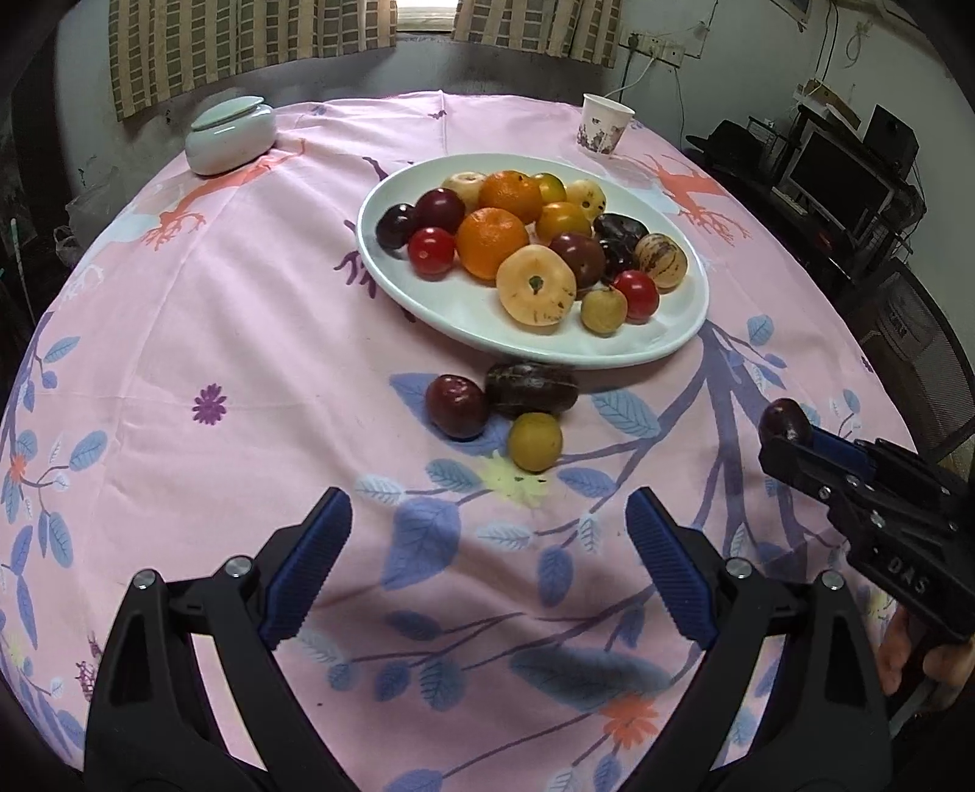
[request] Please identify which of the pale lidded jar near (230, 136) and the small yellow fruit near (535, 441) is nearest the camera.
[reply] the small yellow fruit
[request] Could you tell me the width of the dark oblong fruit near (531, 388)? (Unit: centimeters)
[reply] 2.3 centimeters
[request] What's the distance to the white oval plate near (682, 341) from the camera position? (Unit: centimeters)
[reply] 19.2 centimeters
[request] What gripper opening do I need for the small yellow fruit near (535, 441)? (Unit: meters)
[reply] 0.026 meters
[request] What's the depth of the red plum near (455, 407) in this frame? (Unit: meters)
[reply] 0.166 meters
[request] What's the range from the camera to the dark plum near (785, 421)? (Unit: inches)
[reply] 5.3 inches
